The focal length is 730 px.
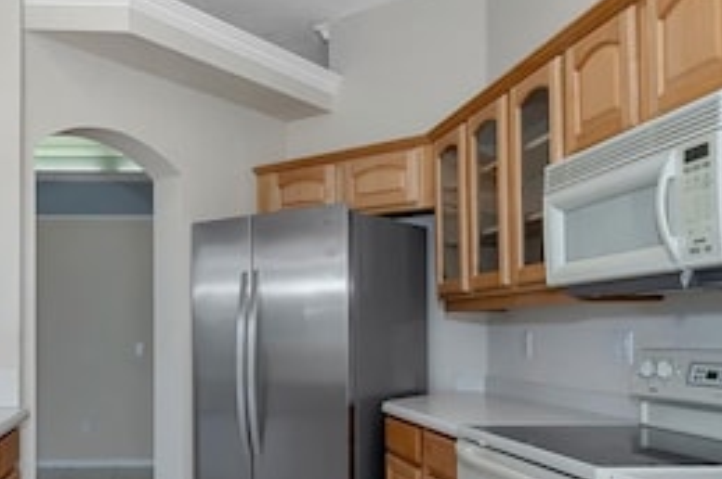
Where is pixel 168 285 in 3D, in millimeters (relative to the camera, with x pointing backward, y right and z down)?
(-3737, -1019, 238)

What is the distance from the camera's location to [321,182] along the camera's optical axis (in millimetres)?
3983

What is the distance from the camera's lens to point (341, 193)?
3.90 m

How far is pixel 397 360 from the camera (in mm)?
3534

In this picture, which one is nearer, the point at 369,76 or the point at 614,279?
the point at 614,279

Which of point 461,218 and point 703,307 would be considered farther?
point 461,218

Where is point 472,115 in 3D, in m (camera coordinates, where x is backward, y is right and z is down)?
(-3.22, 0.39, -0.46)

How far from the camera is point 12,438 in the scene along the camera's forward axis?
96.0 inches

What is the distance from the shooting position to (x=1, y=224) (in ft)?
8.80

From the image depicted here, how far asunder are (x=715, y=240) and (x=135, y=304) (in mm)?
5449

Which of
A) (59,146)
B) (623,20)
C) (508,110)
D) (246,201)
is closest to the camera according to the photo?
(623,20)

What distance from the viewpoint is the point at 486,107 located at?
3102 millimetres

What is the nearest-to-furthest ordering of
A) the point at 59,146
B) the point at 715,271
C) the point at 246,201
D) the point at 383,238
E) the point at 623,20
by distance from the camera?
the point at 715,271, the point at 623,20, the point at 383,238, the point at 246,201, the point at 59,146

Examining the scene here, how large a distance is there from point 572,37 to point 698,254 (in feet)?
3.06

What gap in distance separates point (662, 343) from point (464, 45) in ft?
6.40

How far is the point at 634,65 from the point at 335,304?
155 cm

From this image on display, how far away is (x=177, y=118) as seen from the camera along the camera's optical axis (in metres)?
3.79

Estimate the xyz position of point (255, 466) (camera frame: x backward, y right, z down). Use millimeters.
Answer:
(-3383, -512, 1087)

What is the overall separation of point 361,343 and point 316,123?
5.17 ft

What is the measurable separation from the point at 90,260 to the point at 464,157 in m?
4.25

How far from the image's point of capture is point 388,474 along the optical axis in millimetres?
3185

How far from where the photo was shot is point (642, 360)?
8.09 feet

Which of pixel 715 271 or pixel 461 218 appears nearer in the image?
pixel 715 271
